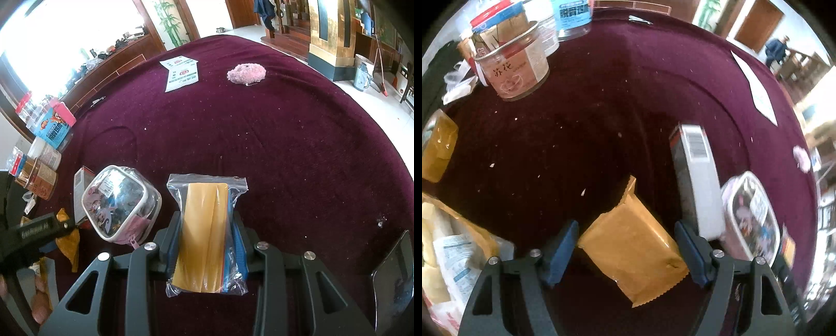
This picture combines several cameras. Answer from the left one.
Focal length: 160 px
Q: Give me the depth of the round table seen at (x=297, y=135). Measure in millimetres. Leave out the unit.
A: 142
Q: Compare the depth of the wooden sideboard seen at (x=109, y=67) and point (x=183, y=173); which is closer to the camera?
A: point (x=183, y=173)
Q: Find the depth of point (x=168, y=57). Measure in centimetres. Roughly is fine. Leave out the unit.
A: 37
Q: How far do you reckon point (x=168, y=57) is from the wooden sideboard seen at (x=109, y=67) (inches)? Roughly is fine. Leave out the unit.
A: 28
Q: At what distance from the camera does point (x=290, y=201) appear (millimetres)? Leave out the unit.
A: 115
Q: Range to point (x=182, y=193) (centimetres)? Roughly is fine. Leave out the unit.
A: 12
